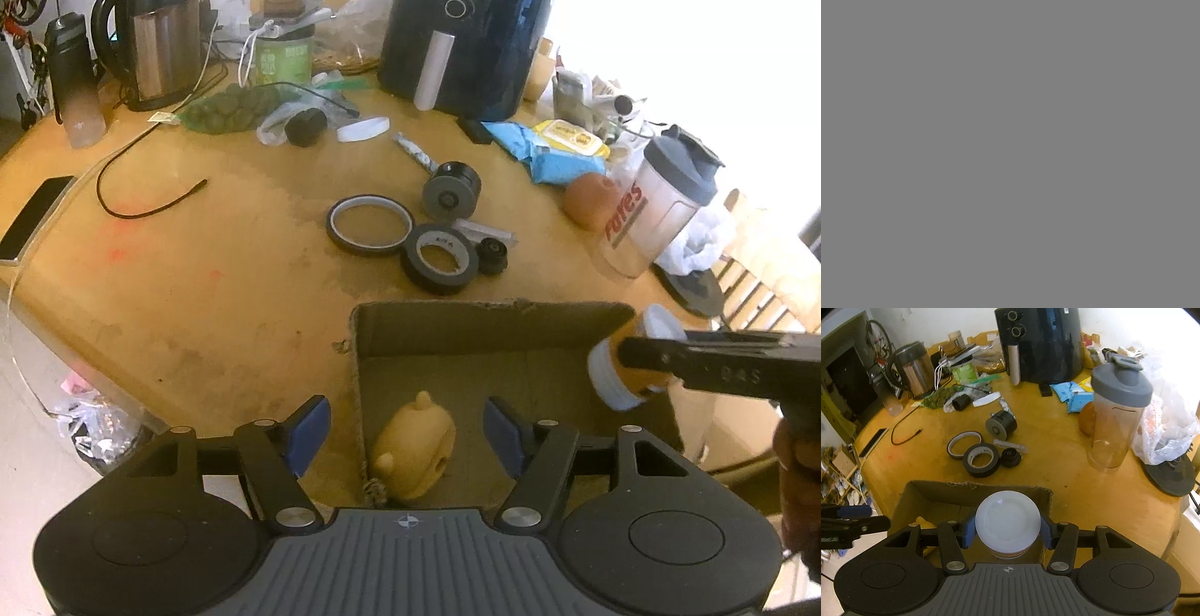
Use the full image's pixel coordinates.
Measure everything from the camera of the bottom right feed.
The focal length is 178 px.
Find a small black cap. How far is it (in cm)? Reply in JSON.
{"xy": [1011, 457], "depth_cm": 32.8}
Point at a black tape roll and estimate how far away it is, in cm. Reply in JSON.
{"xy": [981, 459], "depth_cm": 36.9}
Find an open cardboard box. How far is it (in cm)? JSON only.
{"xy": [934, 491], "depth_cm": 27.9}
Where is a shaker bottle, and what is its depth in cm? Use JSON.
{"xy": [1117, 414], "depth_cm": 19.2}
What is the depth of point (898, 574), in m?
0.04
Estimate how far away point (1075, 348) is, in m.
0.44
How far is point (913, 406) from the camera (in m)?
0.58
